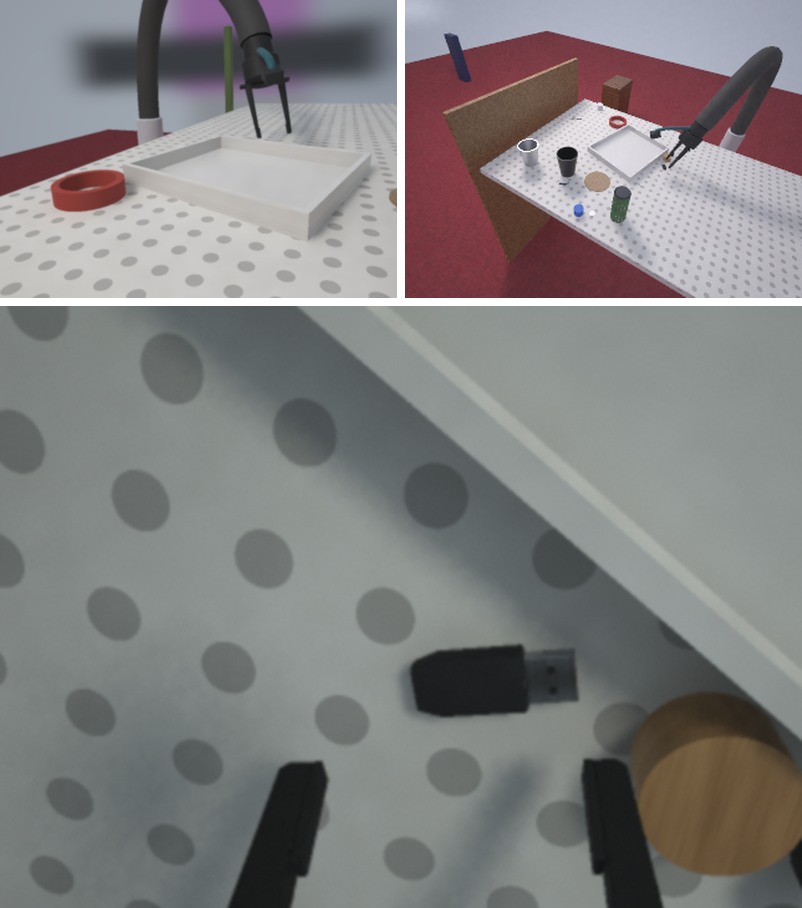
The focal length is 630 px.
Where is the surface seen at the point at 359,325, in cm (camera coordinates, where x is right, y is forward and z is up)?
(-0.6, 10.7, 4.7)

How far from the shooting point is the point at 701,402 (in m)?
0.12

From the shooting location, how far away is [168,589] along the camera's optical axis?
16.9 centimetres

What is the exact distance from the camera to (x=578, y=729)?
0.15 metres

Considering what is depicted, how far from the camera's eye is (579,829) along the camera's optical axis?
161 mm

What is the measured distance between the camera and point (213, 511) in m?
0.16

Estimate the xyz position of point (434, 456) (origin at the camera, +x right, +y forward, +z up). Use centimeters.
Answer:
(0.8, 14.0, 3.3)

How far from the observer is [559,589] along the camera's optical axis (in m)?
0.14

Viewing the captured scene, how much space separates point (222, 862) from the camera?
0.20m

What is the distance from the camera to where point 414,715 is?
16.3 cm

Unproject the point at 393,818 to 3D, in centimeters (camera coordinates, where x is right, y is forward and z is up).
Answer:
(-0.1, 17.5, -5.9)

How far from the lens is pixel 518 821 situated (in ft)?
0.54
